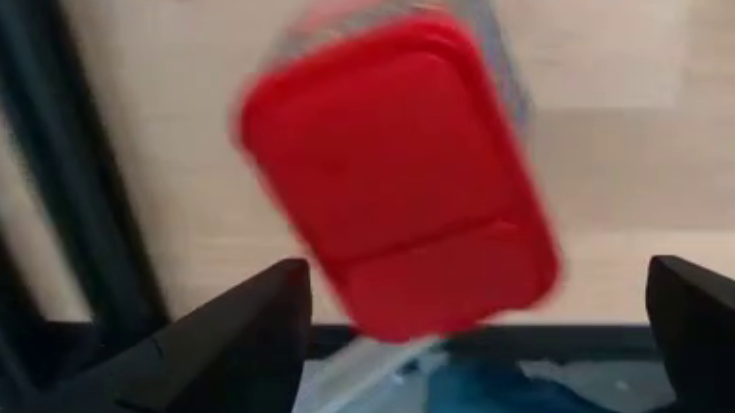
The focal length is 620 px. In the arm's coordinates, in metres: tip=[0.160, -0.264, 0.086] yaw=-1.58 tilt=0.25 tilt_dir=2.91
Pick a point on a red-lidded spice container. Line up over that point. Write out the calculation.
Red-lidded spice container: at (398, 172)
Where the gripper would land: (470, 236)
Offset right in the image ≈ -0.014 m
Offset up in the image ≈ 0.015 m
Image right, in the arm's axes = (cos(yaw), sin(yaw)) = (cos(-1.58), sin(-1.58)) = (-0.009, -1.000)
Image up, in the arm's axes = (-sin(yaw), cos(yaw)) = (1.000, -0.009)
Move = offset right × image right + offset up × image up = -0.014 × (-0.009, -1.000) + 0.015 × (1.000, -0.009) = (0.015, 0.014) m
Target = tip + move = (0.160, -0.264) + (0.015, 0.014) = (0.175, -0.250) m
Length of the move = √(0.015² + 0.014²) = 0.021 m
Lined up before moving (within 0.02 m)? 0.021 ≥ 0.02, so no
